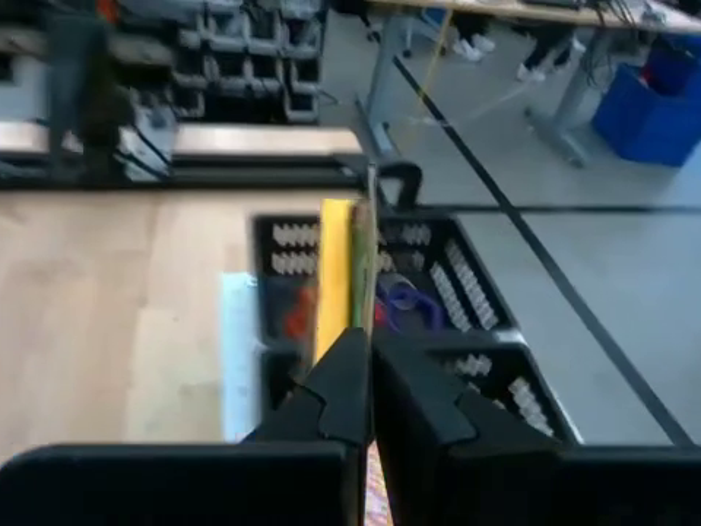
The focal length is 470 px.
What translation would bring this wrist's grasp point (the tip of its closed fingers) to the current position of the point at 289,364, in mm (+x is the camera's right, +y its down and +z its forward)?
(-35, 34, 138)

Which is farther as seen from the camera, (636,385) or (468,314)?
(636,385)

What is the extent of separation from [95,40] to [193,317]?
0.323 metres

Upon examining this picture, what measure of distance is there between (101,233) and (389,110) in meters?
2.616

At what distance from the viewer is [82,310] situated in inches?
18.48

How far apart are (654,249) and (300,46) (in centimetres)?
188.2

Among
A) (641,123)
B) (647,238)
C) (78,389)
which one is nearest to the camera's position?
(78,389)

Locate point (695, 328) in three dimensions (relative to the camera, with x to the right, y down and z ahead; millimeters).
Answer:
(1335, 253, 1903)

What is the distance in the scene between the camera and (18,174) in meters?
0.572

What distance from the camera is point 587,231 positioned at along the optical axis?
7.505 feet

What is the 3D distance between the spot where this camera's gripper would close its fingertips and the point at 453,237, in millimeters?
257

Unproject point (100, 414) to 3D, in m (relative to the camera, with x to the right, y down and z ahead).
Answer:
(-0.218, 0.132, 0.394)

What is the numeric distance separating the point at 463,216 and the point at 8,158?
1882mm

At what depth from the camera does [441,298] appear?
1.177 ft

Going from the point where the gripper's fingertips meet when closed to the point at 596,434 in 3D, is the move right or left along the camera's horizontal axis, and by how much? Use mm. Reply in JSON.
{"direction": "right", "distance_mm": 736}

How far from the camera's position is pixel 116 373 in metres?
0.425

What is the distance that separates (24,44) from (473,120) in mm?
3062

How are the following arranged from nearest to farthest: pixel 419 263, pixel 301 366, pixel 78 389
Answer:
pixel 301 366 < pixel 419 263 < pixel 78 389

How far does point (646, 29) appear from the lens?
2328 mm

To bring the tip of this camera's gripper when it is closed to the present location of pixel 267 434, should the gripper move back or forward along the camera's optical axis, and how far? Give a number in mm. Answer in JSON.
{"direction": "back", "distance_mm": 50}

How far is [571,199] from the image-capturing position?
8.147ft

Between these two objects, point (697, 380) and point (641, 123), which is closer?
point (697, 380)

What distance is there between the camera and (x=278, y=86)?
2.243 m

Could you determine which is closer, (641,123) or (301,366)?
(301,366)

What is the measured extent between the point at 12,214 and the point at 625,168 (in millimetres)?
3089

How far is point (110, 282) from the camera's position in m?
0.502

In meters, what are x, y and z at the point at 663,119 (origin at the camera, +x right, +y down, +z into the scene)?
(1.766, -0.814, 2.772)
